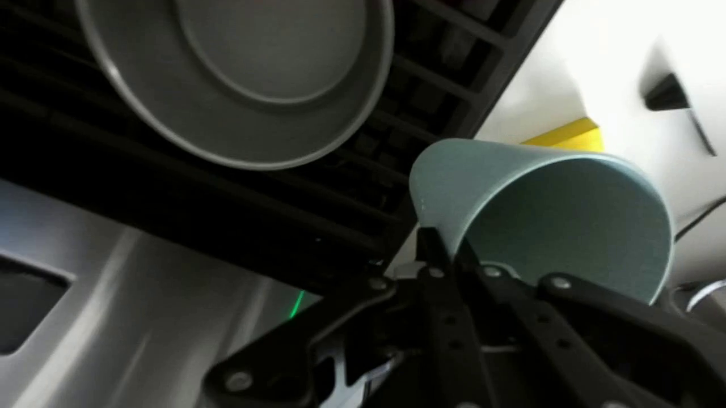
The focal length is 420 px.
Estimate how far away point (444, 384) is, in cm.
7.4
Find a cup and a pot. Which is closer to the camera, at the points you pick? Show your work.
Cup: pixel (573, 221), depth ~ 19.8 cm
Pot: pixel (272, 51), depth ~ 36.1 cm
Comparison: 19.8 < 36.1
Answer: cup
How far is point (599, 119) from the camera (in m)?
0.413
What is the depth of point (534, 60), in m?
0.389
